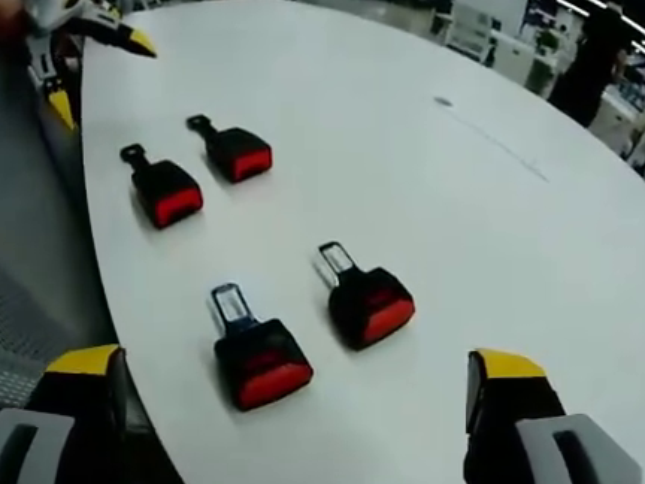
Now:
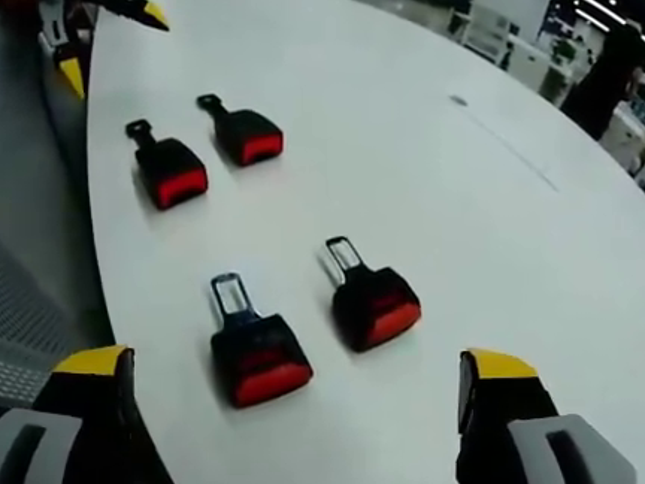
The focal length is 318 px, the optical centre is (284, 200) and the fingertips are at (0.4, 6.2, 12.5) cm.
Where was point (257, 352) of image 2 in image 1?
[259, 355]
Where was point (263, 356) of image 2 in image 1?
[264, 359]
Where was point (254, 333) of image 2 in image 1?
[255, 338]
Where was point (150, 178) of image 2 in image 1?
[147, 199]
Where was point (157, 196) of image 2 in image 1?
[155, 216]
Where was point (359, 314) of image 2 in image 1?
[354, 314]
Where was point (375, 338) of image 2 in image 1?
[372, 336]
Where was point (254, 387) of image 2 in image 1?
[257, 389]
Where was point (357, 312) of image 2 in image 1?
[352, 313]
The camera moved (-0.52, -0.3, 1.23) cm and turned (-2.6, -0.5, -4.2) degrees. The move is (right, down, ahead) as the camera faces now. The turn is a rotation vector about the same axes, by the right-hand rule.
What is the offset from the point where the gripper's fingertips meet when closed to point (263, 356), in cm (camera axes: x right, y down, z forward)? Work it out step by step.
Match in image 1: (264, 359)
Lens distortion: significant, but it mostly cancels in the depth
With the camera's turn undone = (264, 359) rotated by (2.6, 0.5, 4.2) degrees = (256, 340)
Disparity in y = 340 - 356 = -16 px
Pixels from centre = 340 - 200 = 140 px
Depth = (focal length * move down - pixels from centre * move ahead) / disparity = (318 * (-0.3) - 140 * 1.23) / (-16) = (-95.4 - 172.2) / (-16) = -267.6 / (-16) = 16.7 cm
Right of the camera: about -1.2 cm
Down from the camera: about 8.9 cm
From the fingertips = (right, down, depth) - fingertips = (-1.2, 8.9, 16.7) - (0.4, 6.2, 12.5) = (-1.6, 2.7, 4.2) cm
Between the fingers? no
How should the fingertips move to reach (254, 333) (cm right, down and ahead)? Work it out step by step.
Match in image 1: (255, 338)
Lens distortion: small
With the camera's turn undone = (255, 338) rotated by (2.6, 0.5, 4.2) degrees = (249, 319)
Disparity in y = 319 - 333 = -14 px
Pixels from centre = 319 - 200 = 119 px
Depth = (focal length * move down - pixels from centre * move ahead) / disparity = (318 * (-0.3) - 119 * 1.23) / (-14) = (-95.4 - 146.37) / (-14) = -241.77 / (-14) = 17.3 cm
Right of the camera: about -1.7 cm
Down from the camera: about 7.7 cm
From the fingertips = (right, down, depth) - fingertips = (-1.7, 7.7, 17.3) - (0.4, 6.2, 12.5) = (-2.1, 1.5, 4.8) cm
Between the fingers? no
